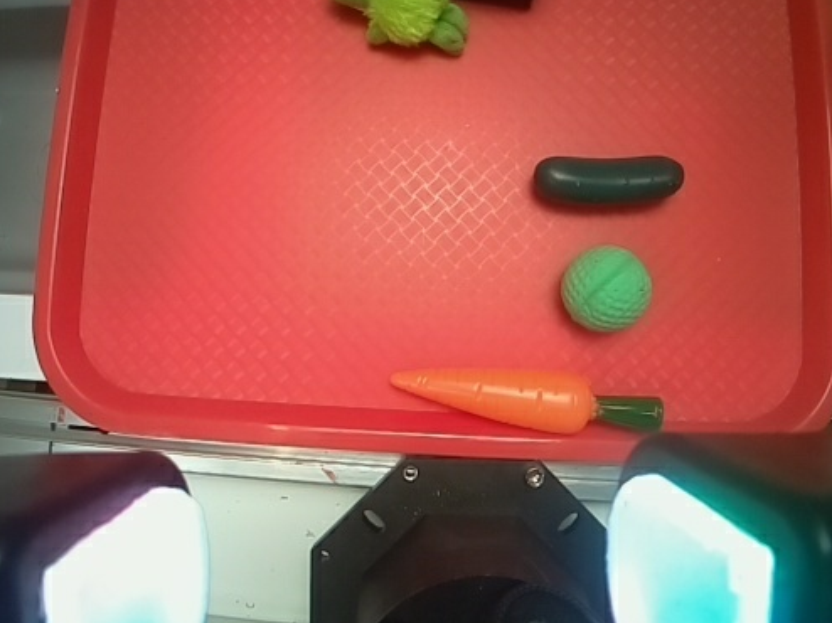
Operator: Which side edge, right or left, would the pale green ball leave the frame through if it took the longest horizontal path out?
a: left b: right
Robot: a
Operator: In a Cartesian frame with y pointing up over the image, would subtracting the y of the pale green ball from the y of the orange carrot give a negative or positive number?
a: positive b: negative
Robot: b
